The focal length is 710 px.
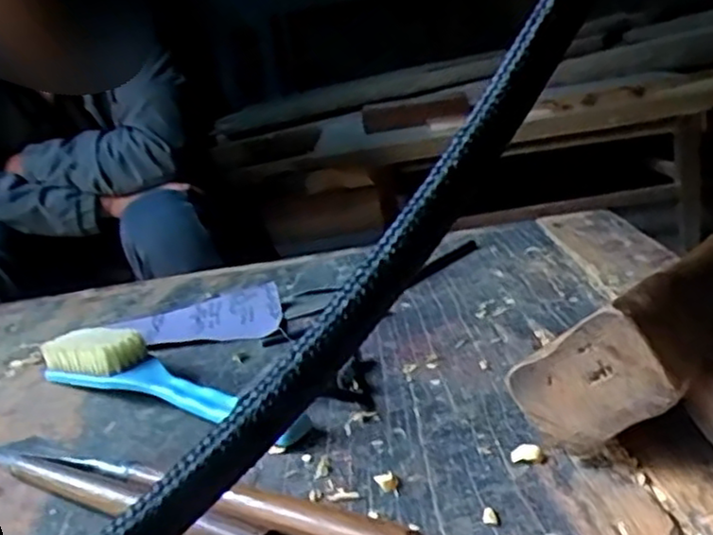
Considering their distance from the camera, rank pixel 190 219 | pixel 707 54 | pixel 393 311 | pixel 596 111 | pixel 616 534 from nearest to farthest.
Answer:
pixel 616 534
pixel 393 311
pixel 190 219
pixel 596 111
pixel 707 54

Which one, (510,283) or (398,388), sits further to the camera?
(510,283)

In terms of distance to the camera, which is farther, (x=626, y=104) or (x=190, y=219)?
(x=626, y=104)

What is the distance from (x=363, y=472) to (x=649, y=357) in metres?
0.137

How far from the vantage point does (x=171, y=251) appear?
0.986 metres

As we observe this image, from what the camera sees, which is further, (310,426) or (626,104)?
(626,104)

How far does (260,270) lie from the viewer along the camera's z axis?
0.651m

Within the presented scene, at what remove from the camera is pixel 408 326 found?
0.486 metres

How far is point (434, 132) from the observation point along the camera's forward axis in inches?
71.05

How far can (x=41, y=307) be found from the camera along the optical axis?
65.0cm

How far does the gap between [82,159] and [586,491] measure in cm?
91.5

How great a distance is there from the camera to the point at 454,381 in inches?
15.70

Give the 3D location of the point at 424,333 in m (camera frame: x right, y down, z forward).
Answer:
(0.045, 0.044, 0.470)

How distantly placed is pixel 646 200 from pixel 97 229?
1.352 m

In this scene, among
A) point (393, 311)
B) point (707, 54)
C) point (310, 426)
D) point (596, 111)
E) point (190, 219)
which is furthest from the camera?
point (707, 54)

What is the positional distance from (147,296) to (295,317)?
179mm

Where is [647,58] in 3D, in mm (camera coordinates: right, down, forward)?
(999, -719, 2433)

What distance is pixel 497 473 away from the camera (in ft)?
1.020

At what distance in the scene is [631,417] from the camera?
10.90 inches

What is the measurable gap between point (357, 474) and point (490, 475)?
0.200 ft

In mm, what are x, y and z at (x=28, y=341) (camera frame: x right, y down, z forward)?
(-260, 59, 561)

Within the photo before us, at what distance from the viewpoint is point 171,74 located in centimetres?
101.3

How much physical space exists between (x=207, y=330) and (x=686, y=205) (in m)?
1.648
